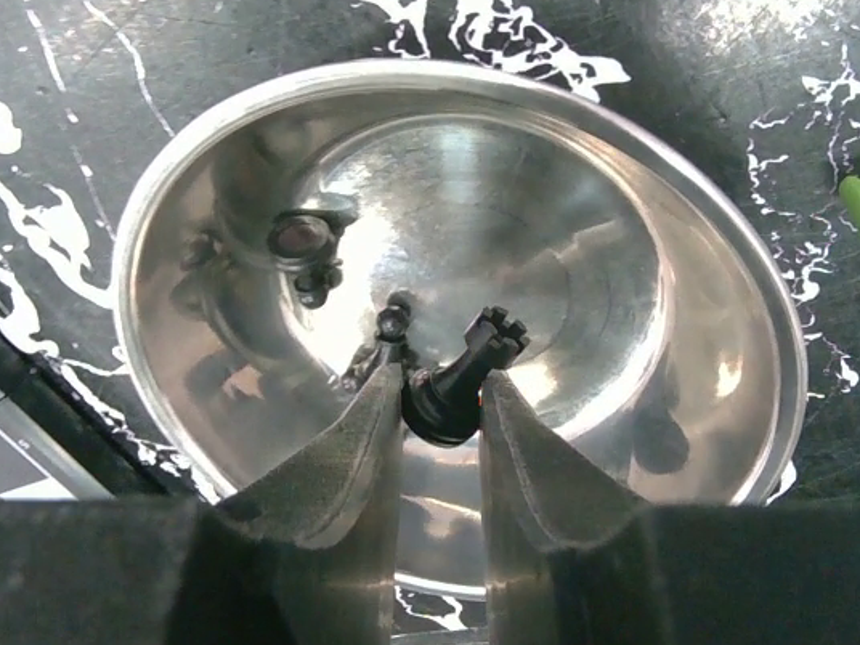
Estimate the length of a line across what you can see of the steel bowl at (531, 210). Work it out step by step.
Actual size ≈ 12.3 cm
Opposite edges: (114, 273), (782, 285)
Size in pixels = √((782 - 114)² + (285 - 273)²) = 668 px
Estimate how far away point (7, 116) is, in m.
0.170
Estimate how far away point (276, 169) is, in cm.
15.3
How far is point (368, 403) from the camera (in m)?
0.117
